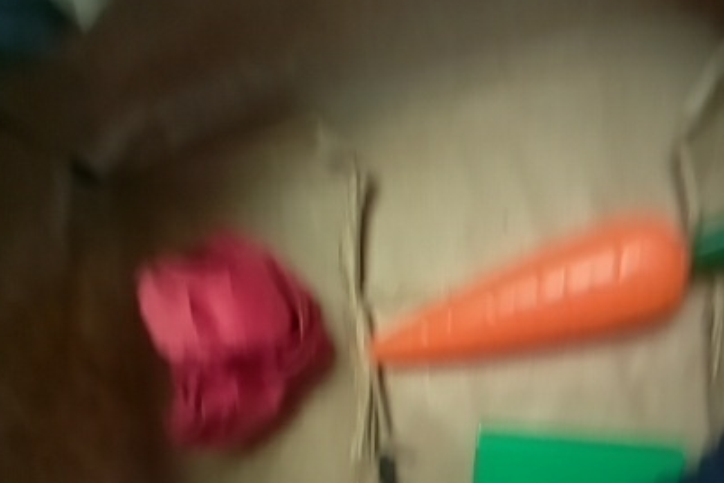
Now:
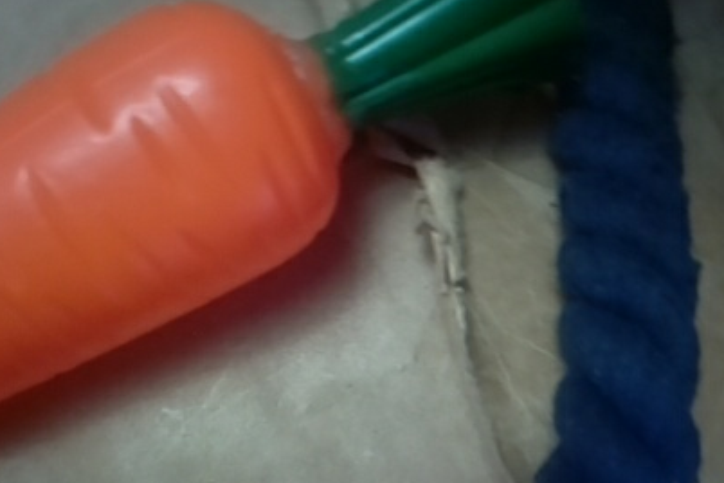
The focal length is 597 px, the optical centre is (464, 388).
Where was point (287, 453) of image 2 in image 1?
[621, 391]
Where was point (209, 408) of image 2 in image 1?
[595, 364]
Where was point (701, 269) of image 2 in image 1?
out of view
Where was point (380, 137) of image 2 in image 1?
[696, 265]
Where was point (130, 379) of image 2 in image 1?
[567, 344]
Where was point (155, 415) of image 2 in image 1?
[573, 361]
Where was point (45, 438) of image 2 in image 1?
[528, 359]
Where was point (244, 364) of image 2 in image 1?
[613, 350]
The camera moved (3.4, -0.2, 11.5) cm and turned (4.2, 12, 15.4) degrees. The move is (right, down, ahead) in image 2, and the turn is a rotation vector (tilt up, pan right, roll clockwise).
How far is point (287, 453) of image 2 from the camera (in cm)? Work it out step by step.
Match in image 1: (621, 391)
Lens distortion: small
Corrected for the turn = (621, 391) rotated by (-4.2, -12, -15.4) degrees = (495, 410)
Disparity in x = 495 - 287 = 208 px
Pixels from centre = 495 - 464 = 31 px
Depth = (focal length × move right - pixels from centre × move ahead) / disparity = (597 × 3.4 - 31 × 11.5) / 208 = (2029.8 - 356.5) / 208 = 1673.3 / 208 = 8.0 cm
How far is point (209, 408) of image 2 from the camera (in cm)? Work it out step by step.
Match in image 1: (595, 364)
Lens distortion: small
Corrected for the turn = (595, 364) rotated by (-4.2, -12, -15.4) degrees = (464, 391)
Disparity in x = 464 - 209 = 255 px
Pixels from centre = 464 - 464 = 0 px
Depth = (focal length × move right - pixels from centre × move ahead) / disparity = (597 × 3.4 - 0 × 11.5) / 255 = (2029.8 - 0) / 255 = 2029.8 / 255 = 8.0 cm
